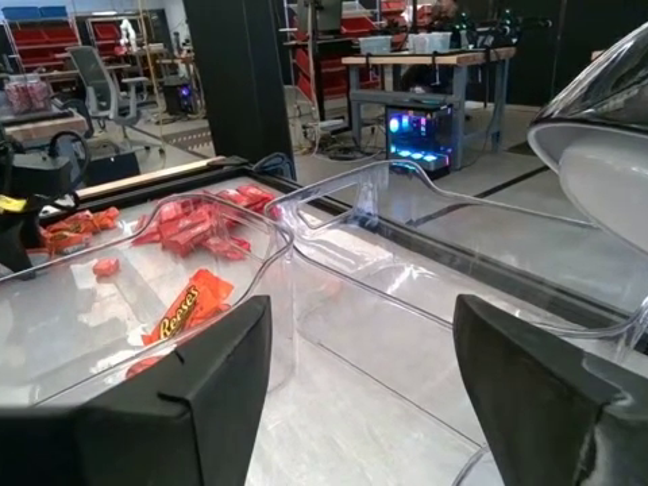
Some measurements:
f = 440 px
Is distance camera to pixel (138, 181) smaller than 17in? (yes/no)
No
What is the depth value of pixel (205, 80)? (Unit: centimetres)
317.6cm
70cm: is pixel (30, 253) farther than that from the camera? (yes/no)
No
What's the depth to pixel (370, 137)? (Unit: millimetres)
3568mm
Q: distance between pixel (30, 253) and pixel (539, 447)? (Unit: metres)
0.587m
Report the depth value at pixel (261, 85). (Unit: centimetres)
281.3cm
